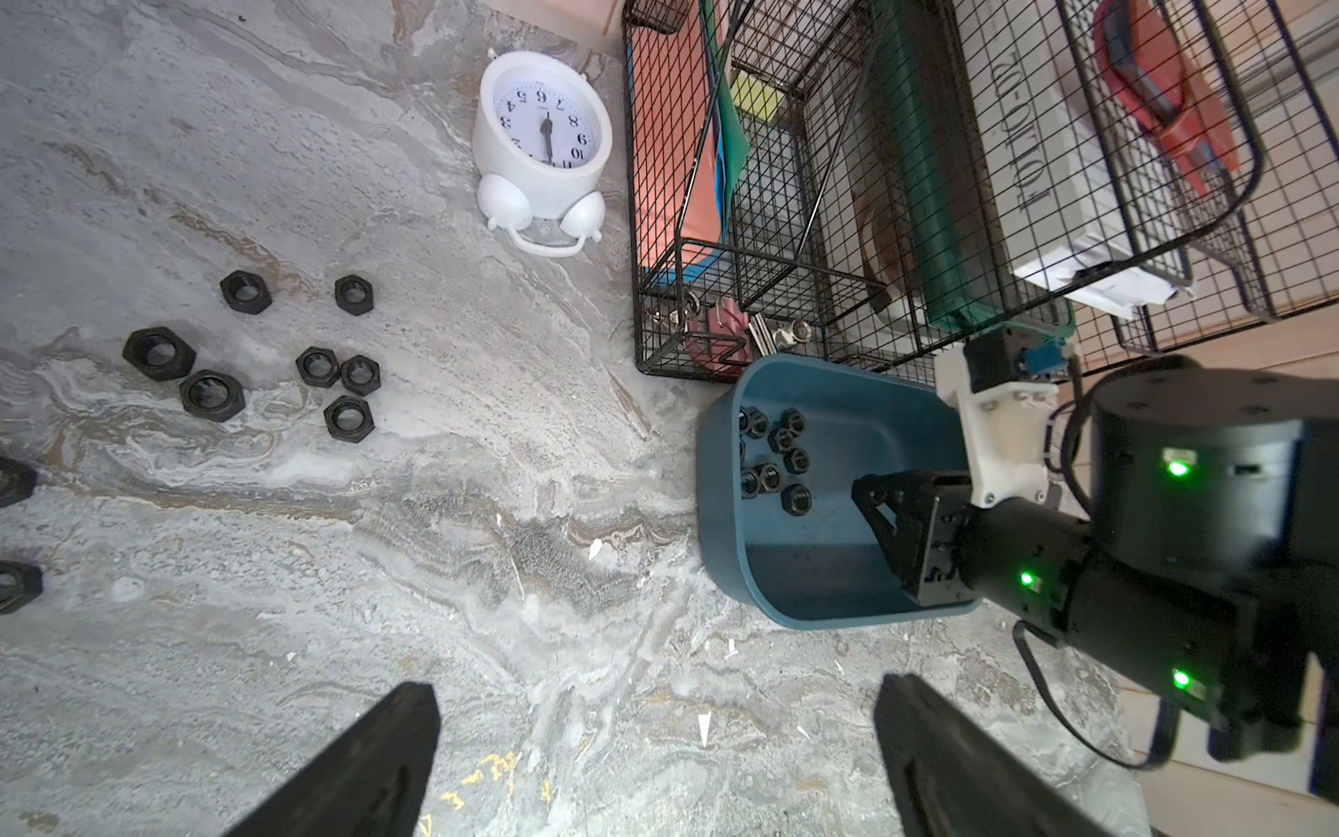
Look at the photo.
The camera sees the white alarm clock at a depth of 310 mm.
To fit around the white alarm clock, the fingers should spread 84 mm.
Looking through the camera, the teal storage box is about 359 mm away.
